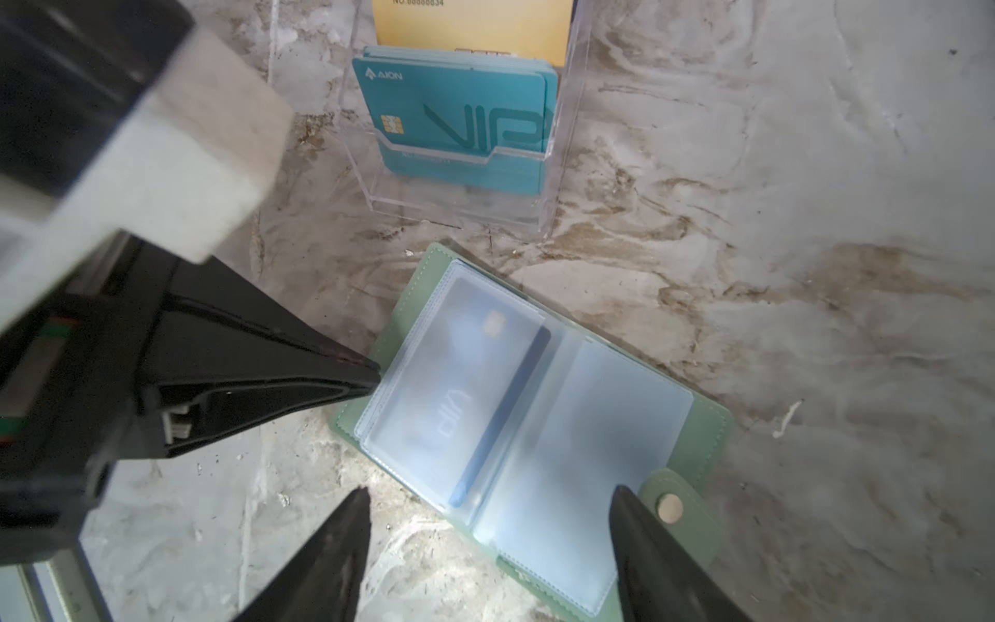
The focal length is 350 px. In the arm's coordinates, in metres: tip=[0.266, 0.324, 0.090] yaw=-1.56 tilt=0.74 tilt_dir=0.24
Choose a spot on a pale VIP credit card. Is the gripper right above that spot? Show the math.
Pale VIP credit card: pixel (448, 387)
Going straight down, the gripper lands at: (514, 466)
Offset right in the image ~ -0.031 m
Offset up in the image ~ 0.031 m
Image right, in the arm's axes = (cos(yaw), sin(yaw)) = (cos(-1.56), sin(-1.56)) = (0.011, -1.000)
Image up, in the arm's axes = (-sin(yaw), cos(yaw)) = (1.000, 0.011)
Move = offset right * image right + offset up * image up = -0.031 * (0.011, -1.000) + 0.031 * (1.000, 0.011) = (0.031, 0.031) m
Target = tip + move = (0.266, 0.324) + (0.031, 0.031) = (0.297, 0.355) m
Distance to move = sqrt(0.031**2 + 0.031**2) = 0.044 m
Lined up (within 0.02 m)? 0.044 >= 0.02, so no
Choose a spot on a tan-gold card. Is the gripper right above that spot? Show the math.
Tan-gold card: pixel (473, 22)
Going straight down, the gripper lands at: (514, 466)
Offset right in the image ~ -0.008 m
Offset up in the image ~ 0.174 m
Image right, in the arm's axes = (cos(yaw), sin(yaw)) = (cos(-1.56), sin(-1.56)) = (0.011, -1.000)
Image up, in the arm's axes = (-sin(yaw), cos(yaw)) = (1.000, 0.011)
Move = offset right * image right + offset up * image up = -0.008 * (0.011, -1.000) + 0.174 * (1.000, 0.011) = (0.174, 0.010) m
Target = tip + move = (0.266, 0.324) + (0.174, 0.010) = (0.440, 0.334) m
Distance to move = sqrt(0.174**2 + 0.010**2) = 0.174 m
Lined up (within 0.02 m)? 0.174 >= 0.02, so no
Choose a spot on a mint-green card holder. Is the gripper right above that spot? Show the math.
Mint-green card holder: pixel (705, 430)
Going straight down, the gripper lands at: (514, 466)
Offset right in the image ~ 0.080 m
Offset up in the image ~ 0.014 m
Image right, in the arm's axes = (cos(yaw), sin(yaw)) = (cos(-1.56), sin(-1.56)) = (0.011, -1.000)
Image up, in the arm's axes = (-sin(yaw), cos(yaw)) = (1.000, 0.011)
Move = offset right * image right + offset up * image up = 0.080 * (0.011, -1.000) + 0.014 * (1.000, 0.011) = (0.015, -0.080) m
Target = tip + move = (0.266, 0.324) + (0.015, -0.080) = (0.281, 0.244) m
Distance to move = sqrt(0.015**2 + (-0.080)**2) = 0.081 m
Lined up (within 0.02 m)? 0.081 >= 0.02, so no
